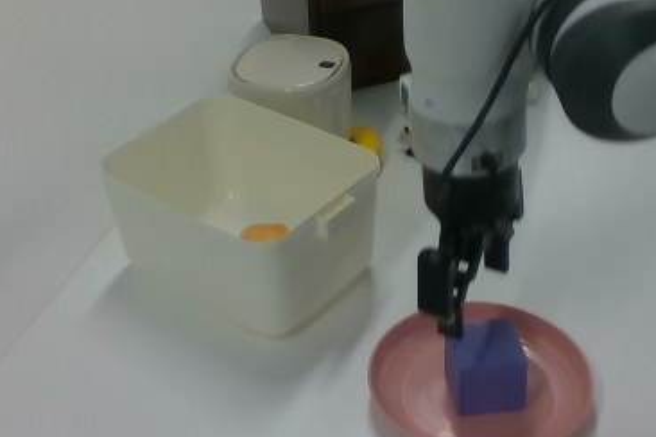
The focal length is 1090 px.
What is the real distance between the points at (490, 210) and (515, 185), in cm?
2.9
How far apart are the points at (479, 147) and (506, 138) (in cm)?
2.1
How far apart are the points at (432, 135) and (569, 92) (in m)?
0.122
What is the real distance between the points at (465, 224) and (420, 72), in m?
0.136
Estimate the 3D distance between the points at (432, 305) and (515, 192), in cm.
11.1
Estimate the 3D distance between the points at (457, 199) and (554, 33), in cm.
16.0
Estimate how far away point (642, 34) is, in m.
0.659
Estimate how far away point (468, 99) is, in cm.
75.7
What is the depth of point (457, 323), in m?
0.889
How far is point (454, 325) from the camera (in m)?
0.891
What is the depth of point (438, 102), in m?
0.767
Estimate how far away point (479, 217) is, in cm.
82.9
